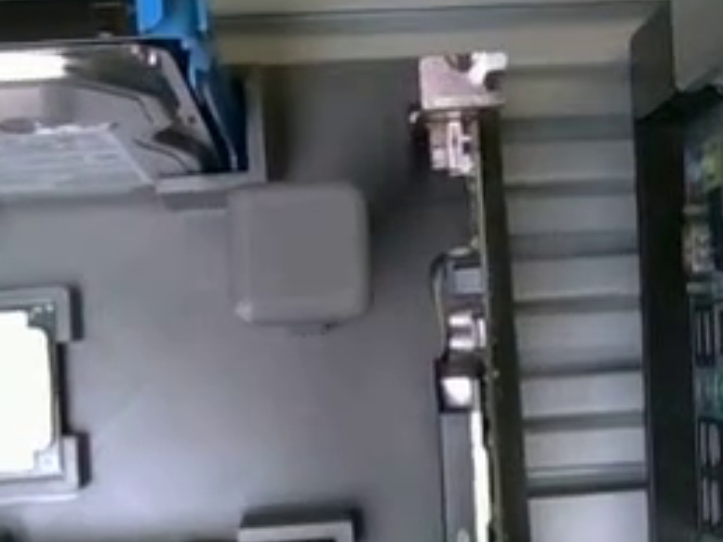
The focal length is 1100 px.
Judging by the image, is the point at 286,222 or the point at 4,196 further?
the point at 4,196

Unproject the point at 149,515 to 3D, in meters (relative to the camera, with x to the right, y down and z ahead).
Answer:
(-0.069, 0.079, 0.356)

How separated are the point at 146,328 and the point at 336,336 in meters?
0.062

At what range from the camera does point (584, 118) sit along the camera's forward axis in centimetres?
37.5

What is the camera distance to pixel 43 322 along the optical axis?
0.347 metres

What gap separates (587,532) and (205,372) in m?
0.138

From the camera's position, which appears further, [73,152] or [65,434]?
[65,434]

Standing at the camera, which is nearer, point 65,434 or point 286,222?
point 286,222

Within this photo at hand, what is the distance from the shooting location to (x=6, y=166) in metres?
0.295

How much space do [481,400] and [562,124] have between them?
129 mm

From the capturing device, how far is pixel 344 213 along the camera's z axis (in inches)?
8.83

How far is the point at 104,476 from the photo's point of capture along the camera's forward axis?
0.356m

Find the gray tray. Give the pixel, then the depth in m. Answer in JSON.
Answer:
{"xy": [154, 451], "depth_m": 0.357}

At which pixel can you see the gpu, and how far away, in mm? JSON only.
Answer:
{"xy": [478, 420], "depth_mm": 283}

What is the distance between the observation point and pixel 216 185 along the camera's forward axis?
0.329 meters

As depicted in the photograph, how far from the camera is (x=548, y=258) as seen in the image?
1.221 ft

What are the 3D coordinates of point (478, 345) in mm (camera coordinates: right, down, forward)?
(30, 19, 284)

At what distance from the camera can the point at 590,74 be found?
0.377 metres

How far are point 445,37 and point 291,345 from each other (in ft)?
0.384
